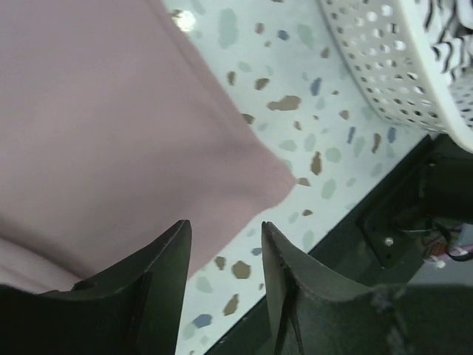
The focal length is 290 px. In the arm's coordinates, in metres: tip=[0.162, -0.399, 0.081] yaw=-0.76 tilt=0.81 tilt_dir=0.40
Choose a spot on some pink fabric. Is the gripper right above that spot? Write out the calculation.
Pink fabric: pixel (126, 142)
Spot straight below the gripper: (191, 203)
Gap right in the picture ≈ -0.044 m
Gap up in the picture ≈ 0.044 m
Picture right, in the arm's axes = (cos(yaw), sin(yaw)) = (cos(-0.76), sin(-0.76)) = (0.725, -0.689)
Picture up, in the arm's axes = (-sin(yaw), cos(yaw)) = (0.689, 0.725)
Move = gap right * picture right + gap up * picture up = -0.044 * (0.725, -0.689) + 0.044 * (0.689, 0.725) = (-0.002, 0.062) m
New position = tip + move = (0.162, -0.399) + (-0.002, 0.062) = (0.160, -0.337) m
Length of the move = sqrt((-0.002)^2 + 0.062^2) = 0.062 m
Lined up (within 0.02 m)? 0.062 >= 0.02, so no
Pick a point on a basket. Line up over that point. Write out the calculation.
Basket: pixel (380, 36)
Spot straight below the gripper: (191, 203)
Gap right in the picture ≈ 0.116 m
Gap up in the picture ≈ 0.116 m
Picture right, in the arm's axes = (cos(yaw), sin(yaw)) = (cos(-0.76), sin(-0.76)) = (0.725, -0.689)
Picture up, in the arm's axes = (-sin(yaw), cos(yaw)) = (0.689, 0.725)
Move = gap right * picture right + gap up * picture up = 0.116 * (0.725, -0.689) + 0.116 * (0.689, 0.725) = (0.164, 0.004) m
New position = tip + move = (0.162, -0.399) + (0.164, 0.004) = (0.326, -0.395) m
Length of the move = sqrt(0.164^2 + 0.004^2) = 0.164 m
Lined up to begin with (within 0.02 m)? 0.164 >= 0.02, so no
